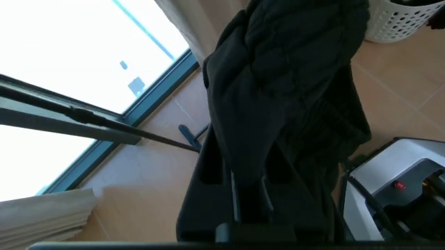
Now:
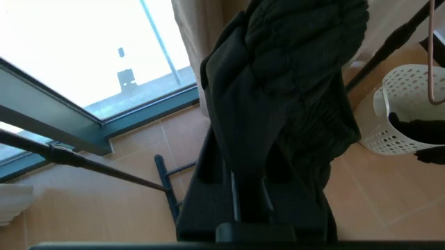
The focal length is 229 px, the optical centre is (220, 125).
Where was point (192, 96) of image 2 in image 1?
[191, 62]
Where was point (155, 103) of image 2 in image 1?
[161, 81]
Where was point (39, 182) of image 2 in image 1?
[96, 183]
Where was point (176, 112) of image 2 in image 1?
[183, 83]
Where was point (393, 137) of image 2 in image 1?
[396, 13]
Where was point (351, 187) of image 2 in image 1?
[371, 86]
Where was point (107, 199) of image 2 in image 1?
[154, 178]
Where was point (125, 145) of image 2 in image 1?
[150, 128]
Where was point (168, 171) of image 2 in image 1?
[195, 135]
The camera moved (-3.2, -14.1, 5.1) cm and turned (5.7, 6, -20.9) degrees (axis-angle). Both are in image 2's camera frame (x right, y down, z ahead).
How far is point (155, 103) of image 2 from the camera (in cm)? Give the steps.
Match in image 1: (161, 81)
Lens distortion: small
With the camera's turn undone = (161, 81) rotated by (-5.7, -6, 20.9) degrees = (152, 80)
Disparity in y = 80 − 103 = -23 px
Pixels from centre = 80 − 125 = -45 px
Depth = (focal length × move down − pixels from centre × move ahead) ÷ disparity = (229 × (-14.1) − (-45) × 5.1) ÷ (-23) = (-3228.9 − (-229.5)) ÷ (-23) = -2999.4 ÷ (-23) = 130.4 cm
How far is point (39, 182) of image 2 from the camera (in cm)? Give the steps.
Match in image 1: (96, 183)
Lens distortion: small
With the camera's turn undone = (96, 183) rotated by (-5.7, -6, 20.9) degrees = (42, 155)
Disparity in y = 155 − 182 = -27 px
Pixels from centre = 155 − 125 = 30 px
Depth = (focal length × move down − pixels from centre × move ahead) ÷ disparity = (229 × (-14.1) − 30 × 5.1) ÷ (-27) = (-3228.9 − 153) ÷ (-27) = -3381.9 ÷ (-27) = 125.3 cm
